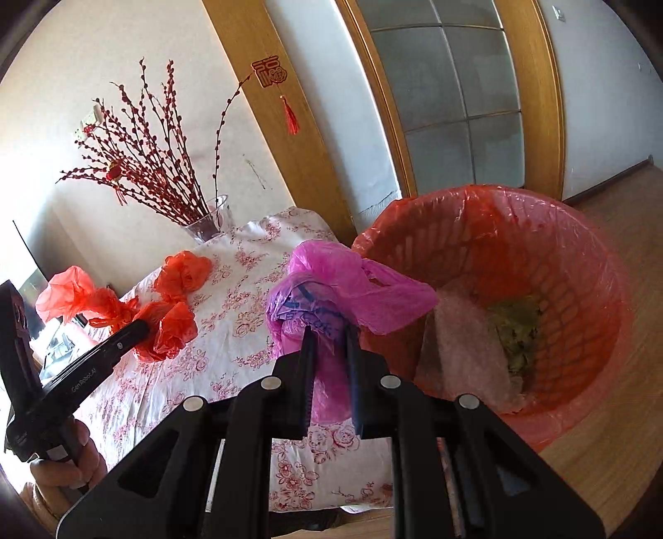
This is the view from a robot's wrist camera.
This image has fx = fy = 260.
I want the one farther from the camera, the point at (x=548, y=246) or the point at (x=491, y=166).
The point at (x=491, y=166).
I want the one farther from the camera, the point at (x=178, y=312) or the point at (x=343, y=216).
The point at (x=343, y=216).
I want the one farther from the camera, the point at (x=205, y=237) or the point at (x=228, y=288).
The point at (x=205, y=237).
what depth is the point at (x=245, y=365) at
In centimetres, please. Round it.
21 cm.
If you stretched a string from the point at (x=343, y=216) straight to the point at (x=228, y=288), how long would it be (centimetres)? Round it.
63 cm.
